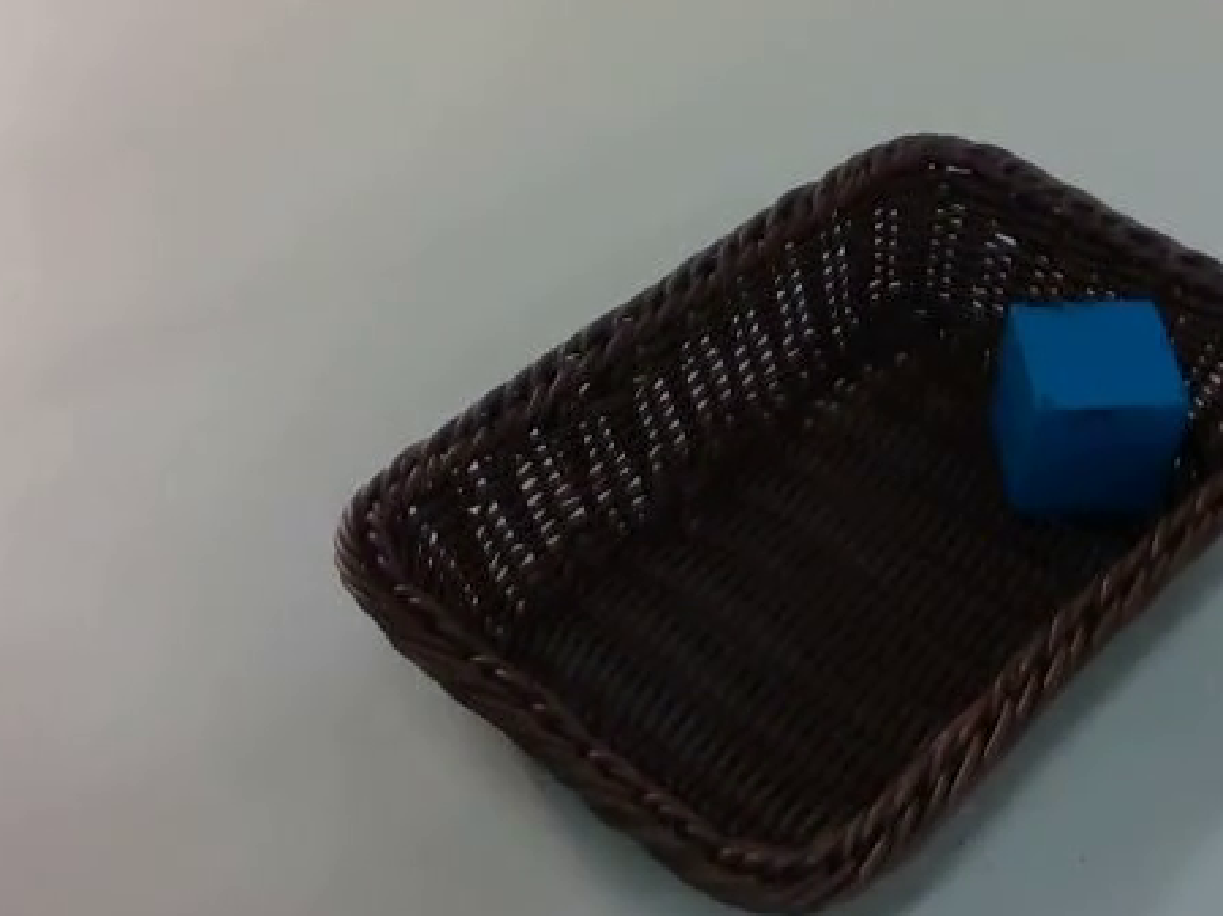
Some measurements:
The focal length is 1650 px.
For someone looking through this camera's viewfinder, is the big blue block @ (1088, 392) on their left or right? Right.
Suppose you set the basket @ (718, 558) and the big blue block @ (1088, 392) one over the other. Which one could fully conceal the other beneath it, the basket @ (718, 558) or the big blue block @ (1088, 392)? The basket.
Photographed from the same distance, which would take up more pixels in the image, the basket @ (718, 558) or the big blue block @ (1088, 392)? The basket.
